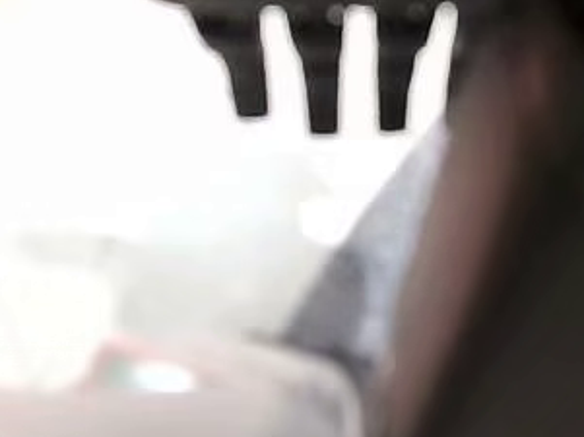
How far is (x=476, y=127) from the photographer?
60 mm

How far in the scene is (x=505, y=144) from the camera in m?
0.054

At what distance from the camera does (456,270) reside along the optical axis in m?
0.064

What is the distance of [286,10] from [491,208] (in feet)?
0.112

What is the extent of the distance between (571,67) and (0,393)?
8.5 centimetres

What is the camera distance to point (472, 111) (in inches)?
2.41

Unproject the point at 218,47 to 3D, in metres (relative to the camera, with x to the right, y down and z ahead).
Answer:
(-0.016, -0.038, 0.133)

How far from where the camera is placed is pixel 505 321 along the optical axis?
0.060 meters

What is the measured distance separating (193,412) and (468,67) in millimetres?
74

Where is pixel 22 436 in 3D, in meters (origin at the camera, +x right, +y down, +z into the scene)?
(-0.032, 0.026, 0.078)

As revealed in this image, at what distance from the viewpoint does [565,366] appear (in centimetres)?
6.2

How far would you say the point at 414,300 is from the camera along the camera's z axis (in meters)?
0.077

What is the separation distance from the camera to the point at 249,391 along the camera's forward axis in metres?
0.124

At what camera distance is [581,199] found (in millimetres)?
49

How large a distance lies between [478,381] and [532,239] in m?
0.022

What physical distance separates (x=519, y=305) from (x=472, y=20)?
0.031 meters

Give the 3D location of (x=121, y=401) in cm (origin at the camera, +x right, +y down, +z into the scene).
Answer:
(-2.7, 2.9, 9.9)
